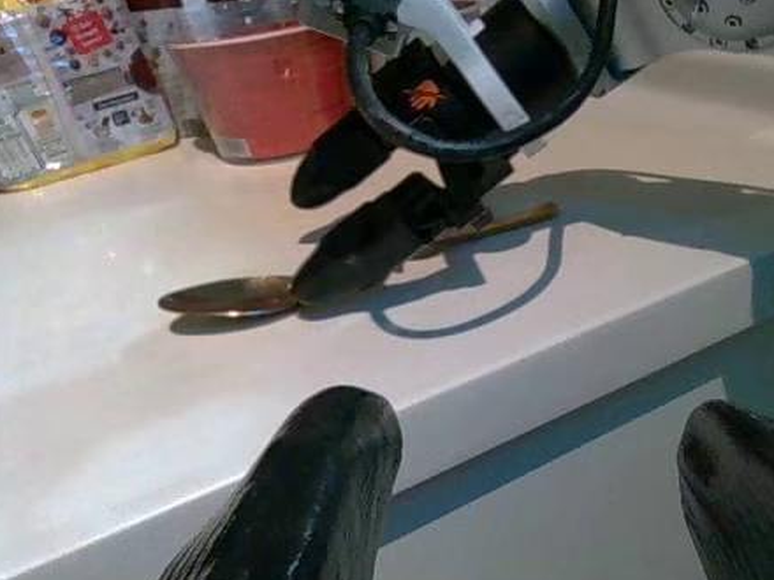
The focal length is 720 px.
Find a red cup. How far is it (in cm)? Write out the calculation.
Pixel: (270, 90)
Edges: (254, 34), (274, 157)
Apparent size = √((274 - 254)² + (157 - 34)²) = 125 px
Real size ≈ 7.9 cm
Distance = focal length · real size / apparent size = 720 · 7.9 / 125 = 45.5 cm
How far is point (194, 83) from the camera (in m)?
0.479
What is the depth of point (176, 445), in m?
0.242
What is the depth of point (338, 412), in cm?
8.9
